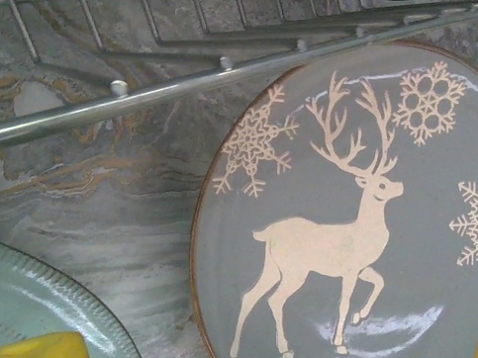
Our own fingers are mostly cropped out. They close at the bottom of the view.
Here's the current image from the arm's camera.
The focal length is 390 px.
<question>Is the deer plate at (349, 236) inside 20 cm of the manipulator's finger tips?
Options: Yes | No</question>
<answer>Yes</answer>
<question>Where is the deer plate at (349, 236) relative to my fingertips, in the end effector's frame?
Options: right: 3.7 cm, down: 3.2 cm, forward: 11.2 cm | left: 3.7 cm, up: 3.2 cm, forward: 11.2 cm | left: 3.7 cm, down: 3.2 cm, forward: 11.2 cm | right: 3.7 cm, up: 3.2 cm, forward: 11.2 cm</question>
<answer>right: 3.7 cm, down: 3.2 cm, forward: 11.2 cm</answer>
